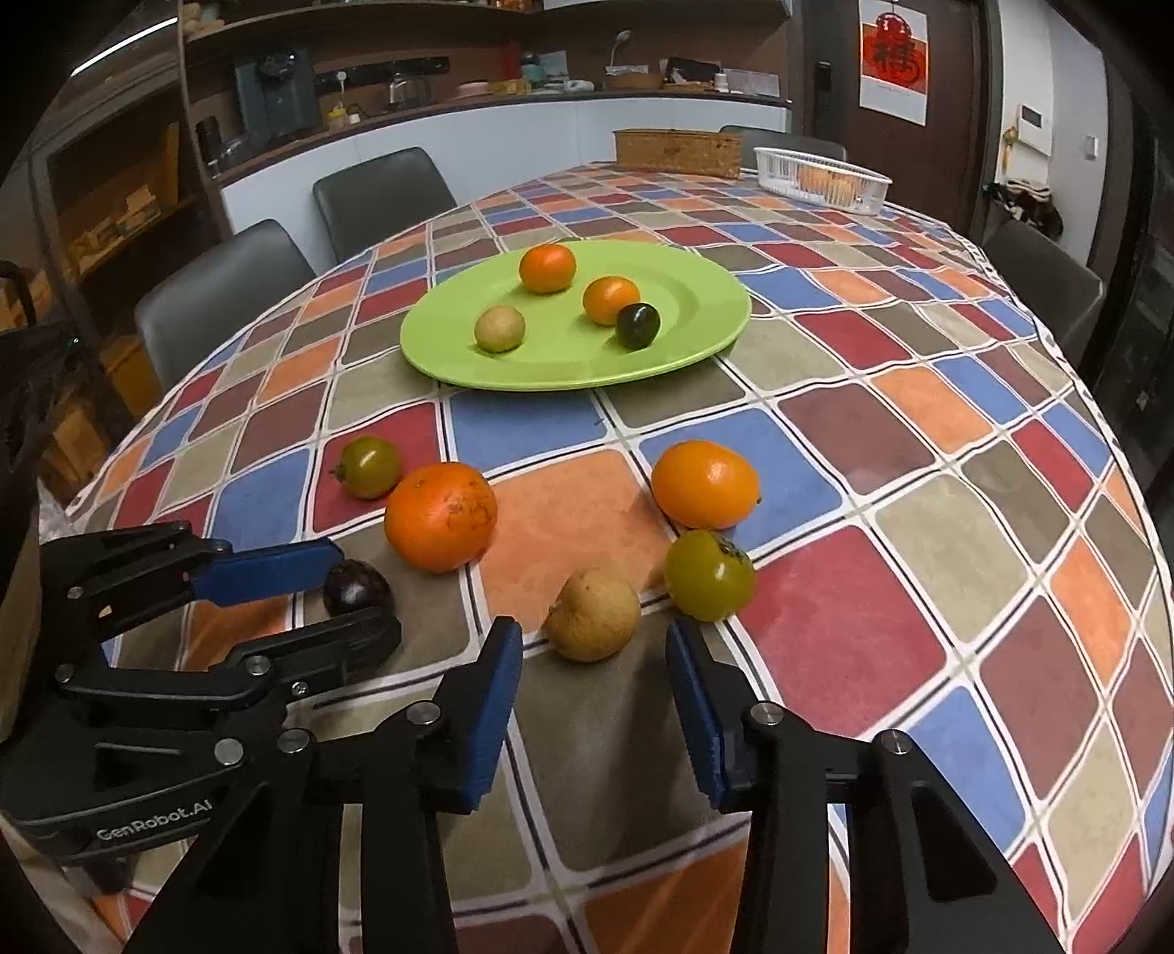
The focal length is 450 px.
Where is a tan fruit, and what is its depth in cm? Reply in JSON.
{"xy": [593, 613], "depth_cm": 12.0}
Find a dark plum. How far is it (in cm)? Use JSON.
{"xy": [356, 588], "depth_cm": 13.0}
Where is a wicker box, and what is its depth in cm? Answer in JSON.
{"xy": [677, 153], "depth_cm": 68.2}
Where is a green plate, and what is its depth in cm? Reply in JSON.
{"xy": [698, 346], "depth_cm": 20.8}
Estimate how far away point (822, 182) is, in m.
0.510
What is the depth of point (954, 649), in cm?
11.9
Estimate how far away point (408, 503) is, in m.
0.139
